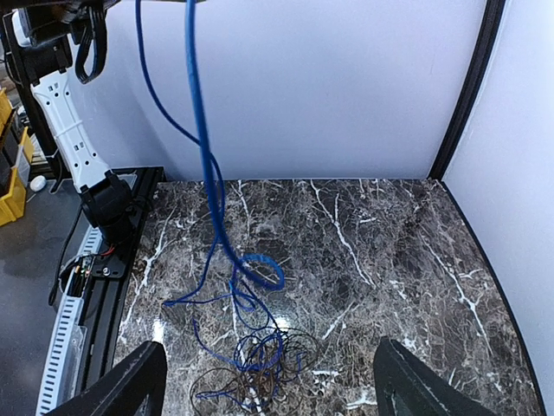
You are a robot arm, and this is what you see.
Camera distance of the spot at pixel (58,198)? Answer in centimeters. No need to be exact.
roughly 61 centimeters
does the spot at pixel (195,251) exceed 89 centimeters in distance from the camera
no
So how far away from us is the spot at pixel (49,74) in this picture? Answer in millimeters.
roughly 332 millimeters
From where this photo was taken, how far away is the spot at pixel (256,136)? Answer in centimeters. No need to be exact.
roughly 65 centimeters
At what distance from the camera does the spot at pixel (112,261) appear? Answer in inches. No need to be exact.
roughly 19 inches
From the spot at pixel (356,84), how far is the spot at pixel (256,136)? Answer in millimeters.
roughly 245 millimeters
